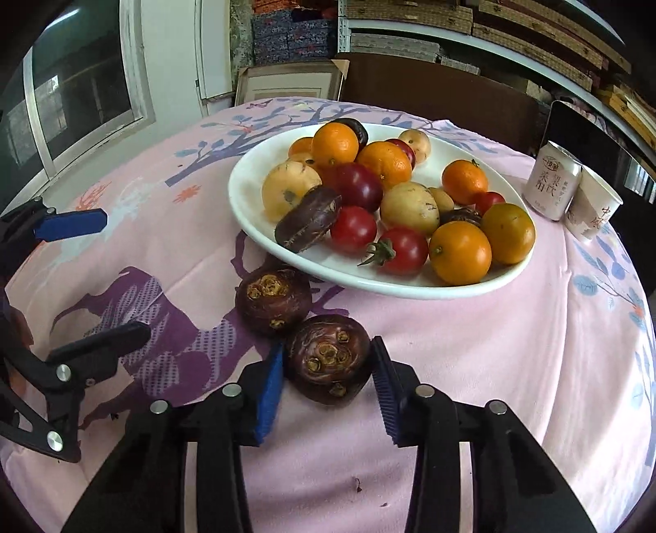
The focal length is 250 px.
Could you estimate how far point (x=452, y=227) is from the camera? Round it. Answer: 12 cm
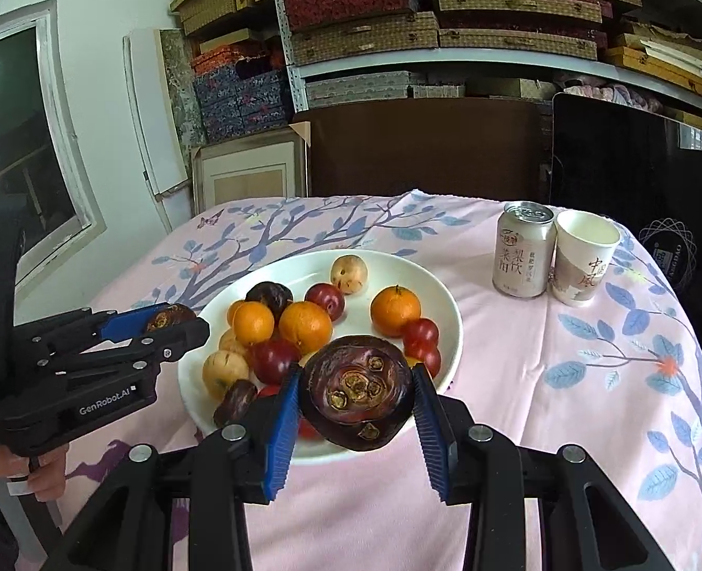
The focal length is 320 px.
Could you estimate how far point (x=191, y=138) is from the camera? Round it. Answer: 135 cm
